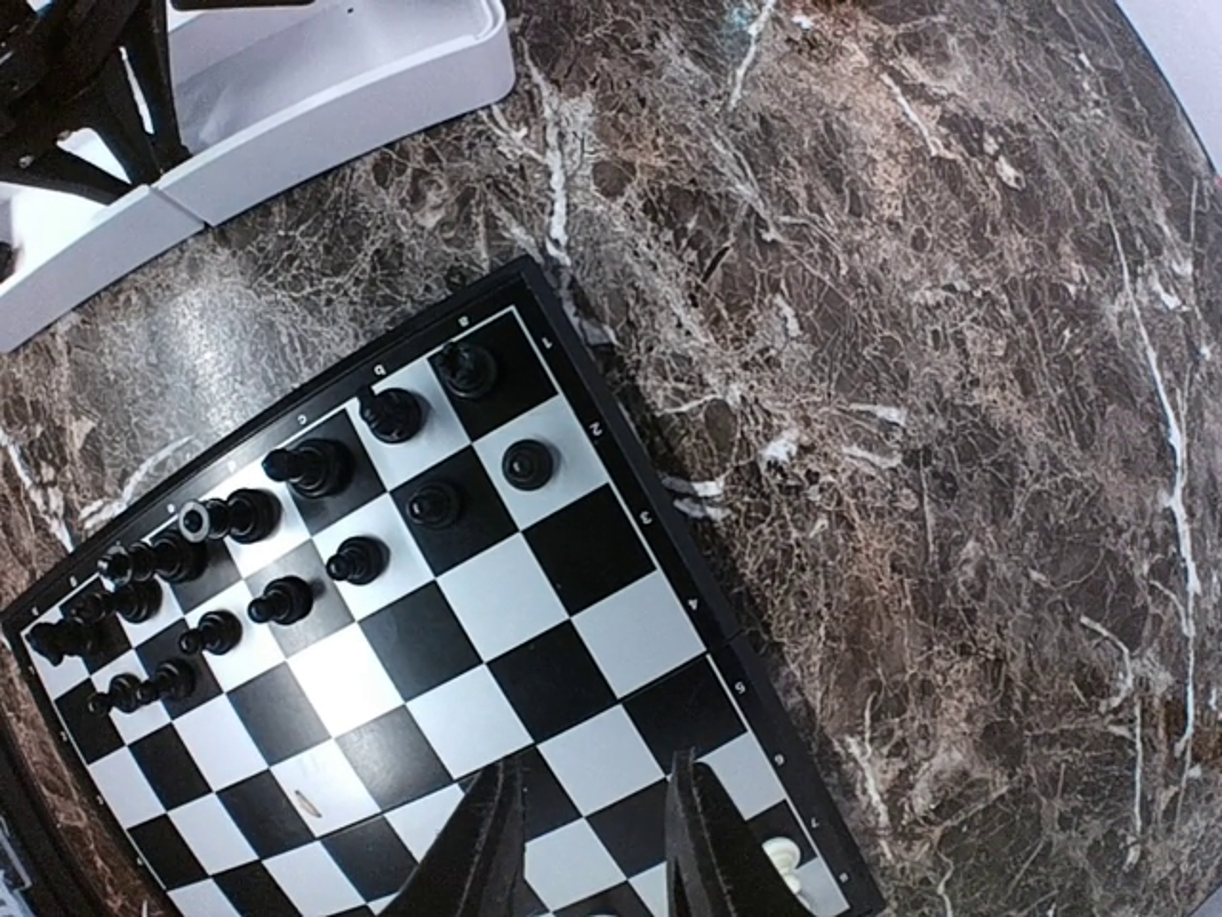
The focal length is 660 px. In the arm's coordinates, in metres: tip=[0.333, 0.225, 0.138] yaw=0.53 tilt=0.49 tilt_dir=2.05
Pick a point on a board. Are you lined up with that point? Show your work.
Board: pixel (558, 631)
Where the gripper would land: (587, 638)
Error right in the image: about -0.009 m
Error up in the image: about 0.002 m
Image right, in the arm's axes = (cos(yaw), sin(yaw)) = (cos(0.53), sin(0.53)) = (0.863, 0.506)
Image up, in the arm's axes = (-sin(yaw), cos(yaw)) = (-0.506, 0.863)
Move = error right * image right + error up * image up = -0.009 * (0.863, 0.506) + 0.002 * (-0.506, 0.863) = (-0.009, -0.003) m
Goal = tip + move = (0.333, 0.225) + (-0.009, -0.003) = (0.324, 0.222) m
Distance to move = sqrt((-0.009)^2 + (-0.003)^2) = 0.009 m
Lined up (within 0.02 m)? 0.009 < 0.02, so yes
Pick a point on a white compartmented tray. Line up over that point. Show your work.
White compartmented tray: pixel (287, 90)
Where the gripper would land: (587, 638)
Error right in the image: about -0.124 m
Error up in the image: about 0.209 m
Image right, in the arm's axes = (cos(yaw), sin(yaw)) = (cos(0.53), sin(0.53)) = (0.863, 0.506)
Image up, in the arm's axes = (-sin(yaw), cos(yaw)) = (-0.506, 0.863)
Move = error right * image right + error up * image up = -0.124 * (0.863, 0.506) + 0.209 * (-0.506, 0.863) = (-0.213, 0.118) m
Goal = tip + move = (0.333, 0.225) + (-0.213, 0.118) = (0.120, 0.343) m
Distance to move = sqrt((-0.213)^2 + 0.118^2) = 0.244 m
Lined up to begin with (within 0.02 m)? 0.244 >= 0.02, so no
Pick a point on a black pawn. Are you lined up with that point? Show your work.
Black pawn: pixel (358, 562)
Where the gripper would land: (587, 638)
Error right in the image: about -0.071 m
Error up in the image: about 0.024 m
Image right, in the arm's axes = (cos(yaw), sin(yaw)) = (cos(0.53), sin(0.53)) = (0.863, 0.506)
Image up, in the arm's axes = (-sin(yaw), cos(yaw)) = (-0.506, 0.863)
Move = error right * image right + error up * image up = -0.071 * (0.863, 0.506) + 0.024 * (-0.506, 0.863) = (-0.073, -0.015) m
Goal = tip + move = (0.333, 0.225) + (-0.073, -0.015) = (0.260, 0.210) m
Distance to move = sqrt((-0.073)^2 + (-0.015)^2) = 0.075 m
Lined up (within 0.02 m)? 0.075 >= 0.02, so no
